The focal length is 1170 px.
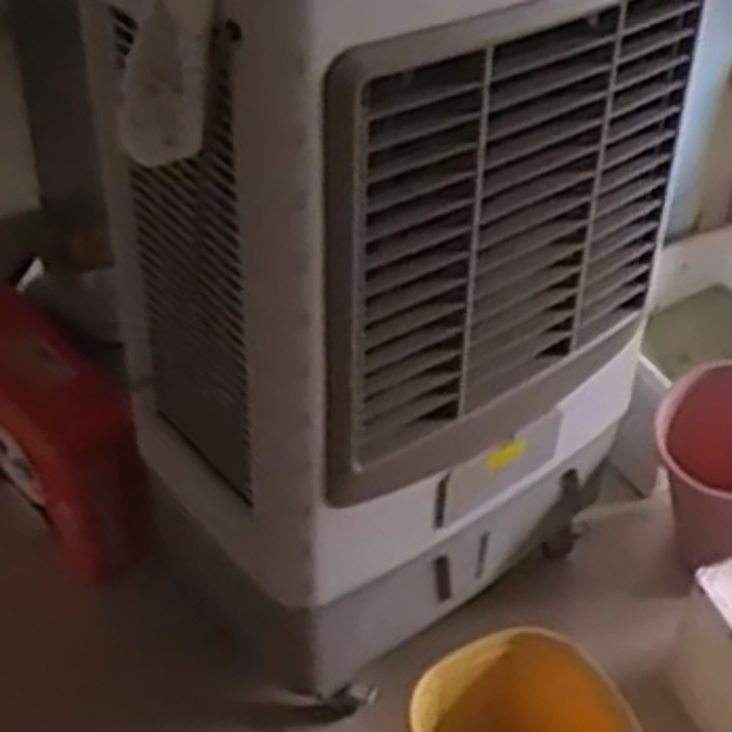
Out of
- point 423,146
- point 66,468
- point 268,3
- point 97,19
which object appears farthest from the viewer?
point 66,468

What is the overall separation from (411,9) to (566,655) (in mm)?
834

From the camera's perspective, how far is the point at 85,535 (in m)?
1.66

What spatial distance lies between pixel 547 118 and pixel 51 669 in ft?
3.30

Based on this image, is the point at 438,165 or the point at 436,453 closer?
the point at 438,165

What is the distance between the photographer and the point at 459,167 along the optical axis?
105.9cm

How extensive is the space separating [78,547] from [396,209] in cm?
83.2

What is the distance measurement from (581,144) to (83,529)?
893 mm

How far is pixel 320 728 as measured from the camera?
1.56 metres

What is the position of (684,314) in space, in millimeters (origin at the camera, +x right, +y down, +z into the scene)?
(575, -92, 2069)

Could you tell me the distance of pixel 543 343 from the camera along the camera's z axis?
1.32 metres

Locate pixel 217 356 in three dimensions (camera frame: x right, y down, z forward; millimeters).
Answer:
(-152, -11, 1239)

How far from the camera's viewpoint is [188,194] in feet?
3.56

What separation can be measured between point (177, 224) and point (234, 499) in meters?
0.35

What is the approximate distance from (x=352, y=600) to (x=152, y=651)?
13.02 inches

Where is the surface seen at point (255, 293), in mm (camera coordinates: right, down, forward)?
(-103, -69, 1115)

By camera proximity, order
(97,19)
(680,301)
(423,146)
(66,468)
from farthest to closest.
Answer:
1. (680,301)
2. (66,468)
3. (97,19)
4. (423,146)

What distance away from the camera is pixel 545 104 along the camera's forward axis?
3.656 feet

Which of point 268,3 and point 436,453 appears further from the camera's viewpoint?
point 436,453

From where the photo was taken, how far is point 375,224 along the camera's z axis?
1059 mm

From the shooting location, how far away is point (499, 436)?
137.0cm

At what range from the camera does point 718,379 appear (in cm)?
176.7

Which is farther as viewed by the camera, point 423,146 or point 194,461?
point 194,461
